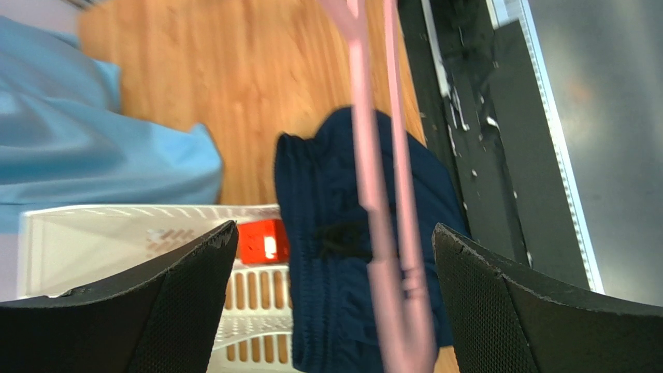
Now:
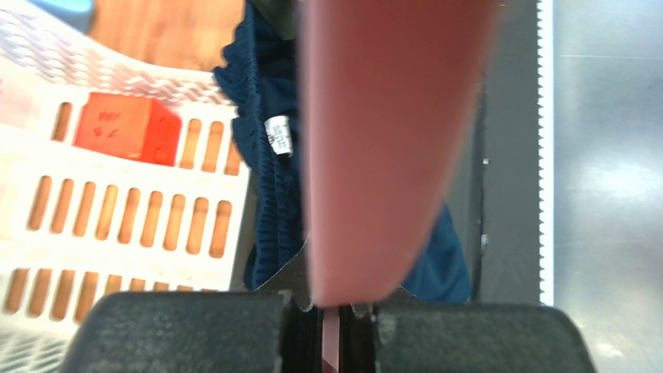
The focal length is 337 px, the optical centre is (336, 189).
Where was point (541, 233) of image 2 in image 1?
[579, 240]
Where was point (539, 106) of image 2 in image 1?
[551, 135]
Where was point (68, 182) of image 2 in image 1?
[239, 274]
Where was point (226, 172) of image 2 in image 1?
hidden
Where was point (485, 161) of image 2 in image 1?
[515, 193]
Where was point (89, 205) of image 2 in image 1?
[254, 287]
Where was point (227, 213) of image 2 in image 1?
hidden
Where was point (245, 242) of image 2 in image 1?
hidden
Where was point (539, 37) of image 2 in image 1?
[537, 76]
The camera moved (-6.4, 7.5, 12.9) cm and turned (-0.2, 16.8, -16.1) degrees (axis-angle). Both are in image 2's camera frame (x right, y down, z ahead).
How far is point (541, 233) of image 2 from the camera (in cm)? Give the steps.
Same point in image 1: (579, 240)
Lens distortion: small
Without the rotation = (579, 240) rotated by (0.2, -16.8, 16.1) degrees = (434, 276)
Shift in x = 434 - 541 = -107 px
Pixels from centre = 434 - 336 = 98 px
Depth = (focal length × move right - pixels from centre × move ahead) / shift = (337 × (-6.4) - 98 × 12.9) / (-107) = (-2156.8 - 1264.2) / (-107) = -3421 / (-107) = 32.0 cm
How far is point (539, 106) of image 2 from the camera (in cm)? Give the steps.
Same point in image 1: (551, 135)
Lens distortion: small
Without the rotation = (551, 135) rotated by (0.2, -16.8, 16.1) degrees = (438, 182)
Shift in x = 438 - 539 = -101 px
Pixels from centre = 438 - 336 = 102 px
Depth = (focal length × move right - pixels from centre × move ahead) / shift = (337 × (-6.4) - 102 × 12.9) / (-101) = (-2156.8 - 1315.8) / (-101) = -3472.6 / (-101) = 34.4 cm
